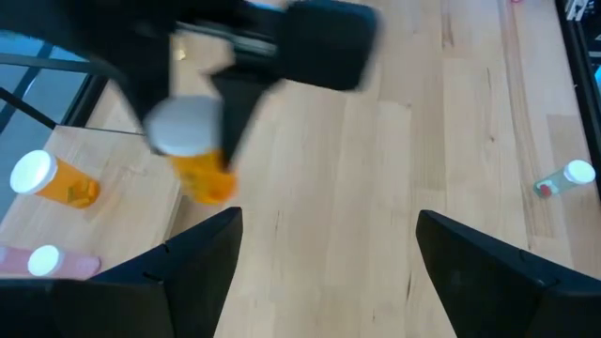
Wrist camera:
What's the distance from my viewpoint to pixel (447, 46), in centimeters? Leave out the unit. 49
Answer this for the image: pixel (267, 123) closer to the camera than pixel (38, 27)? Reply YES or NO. NO
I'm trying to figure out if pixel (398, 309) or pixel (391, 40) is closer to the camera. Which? pixel (398, 309)
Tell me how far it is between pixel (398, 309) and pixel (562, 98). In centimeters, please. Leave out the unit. 39
